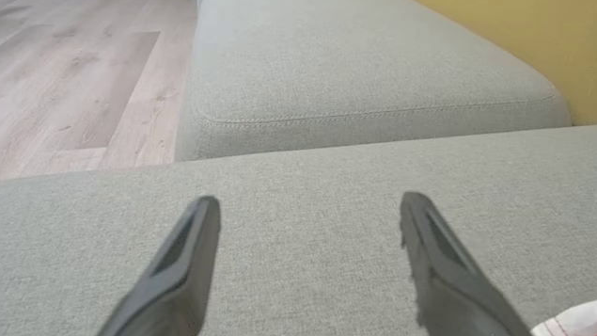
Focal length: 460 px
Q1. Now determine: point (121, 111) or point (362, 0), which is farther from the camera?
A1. point (121, 111)

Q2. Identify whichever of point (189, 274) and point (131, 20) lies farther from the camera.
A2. point (131, 20)

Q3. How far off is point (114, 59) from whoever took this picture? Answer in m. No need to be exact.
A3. 1.9

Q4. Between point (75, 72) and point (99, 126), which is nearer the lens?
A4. point (99, 126)

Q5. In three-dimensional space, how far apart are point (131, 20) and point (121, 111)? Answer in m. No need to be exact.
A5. 1.3

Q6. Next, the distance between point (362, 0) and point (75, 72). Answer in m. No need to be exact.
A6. 1.2

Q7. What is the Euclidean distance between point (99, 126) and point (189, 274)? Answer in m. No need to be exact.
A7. 1.4

